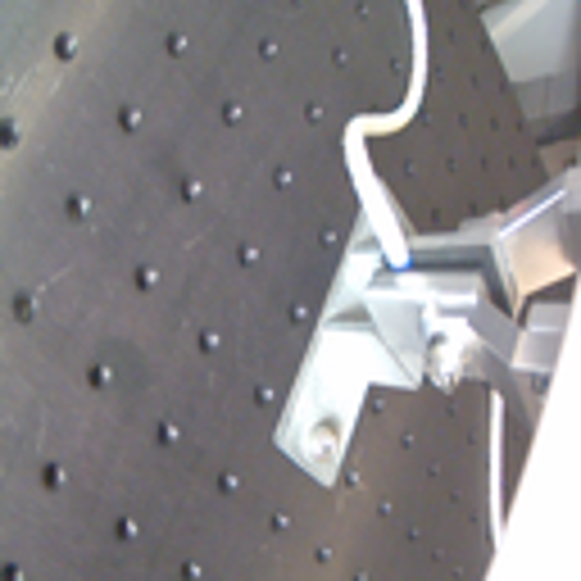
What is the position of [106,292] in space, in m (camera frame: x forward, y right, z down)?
(0.127, -0.050, 0.001)

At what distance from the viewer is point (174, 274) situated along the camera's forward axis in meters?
0.139

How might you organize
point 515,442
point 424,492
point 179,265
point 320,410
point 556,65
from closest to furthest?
point 179,265 < point 320,410 < point 424,492 < point 515,442 < point 556,65

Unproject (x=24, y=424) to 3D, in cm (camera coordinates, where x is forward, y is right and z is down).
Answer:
(11.2, -6.9, 2.7)

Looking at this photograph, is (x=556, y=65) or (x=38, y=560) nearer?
(x=38, y=560)

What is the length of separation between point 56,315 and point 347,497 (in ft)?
0.391

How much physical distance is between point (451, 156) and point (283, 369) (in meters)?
0.127

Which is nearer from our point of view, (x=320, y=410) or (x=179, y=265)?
(x=179, y=265)

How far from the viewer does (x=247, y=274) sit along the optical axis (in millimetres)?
154

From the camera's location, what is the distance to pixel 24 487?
0.111m

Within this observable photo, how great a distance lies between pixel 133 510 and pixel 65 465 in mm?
23

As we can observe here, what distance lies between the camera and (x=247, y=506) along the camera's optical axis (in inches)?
6.01

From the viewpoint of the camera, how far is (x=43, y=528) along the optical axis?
4.47 inches

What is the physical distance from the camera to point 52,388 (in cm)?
11.7

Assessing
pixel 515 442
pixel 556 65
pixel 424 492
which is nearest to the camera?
pixel 424 492

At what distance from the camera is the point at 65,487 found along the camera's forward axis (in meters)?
0.118

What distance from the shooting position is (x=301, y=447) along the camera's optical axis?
0.163 metres

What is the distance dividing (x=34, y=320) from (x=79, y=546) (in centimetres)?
4.9

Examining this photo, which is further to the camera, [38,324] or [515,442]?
[515,442]

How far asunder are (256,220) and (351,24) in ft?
0.263

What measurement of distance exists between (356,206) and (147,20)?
0.309ft

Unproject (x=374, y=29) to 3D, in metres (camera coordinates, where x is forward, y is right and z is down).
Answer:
(0.194, 0.038, -0.085)

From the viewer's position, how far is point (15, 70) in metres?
0.111
